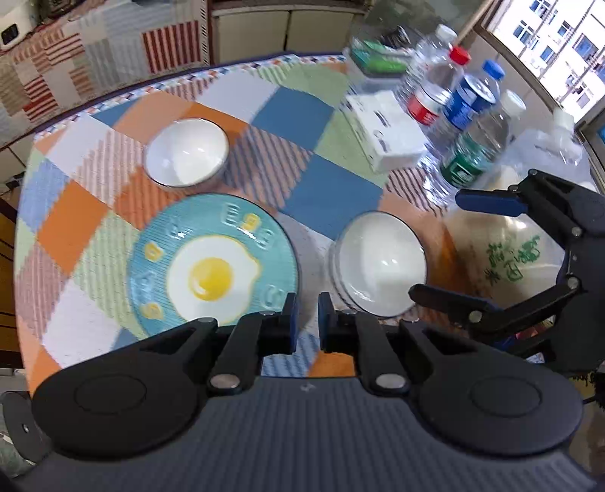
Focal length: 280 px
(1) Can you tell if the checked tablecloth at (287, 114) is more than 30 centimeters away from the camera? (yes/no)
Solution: yes
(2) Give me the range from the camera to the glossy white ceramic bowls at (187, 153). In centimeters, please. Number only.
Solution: 37.8
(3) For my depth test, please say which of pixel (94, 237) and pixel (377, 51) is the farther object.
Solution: pixel (377, 51)
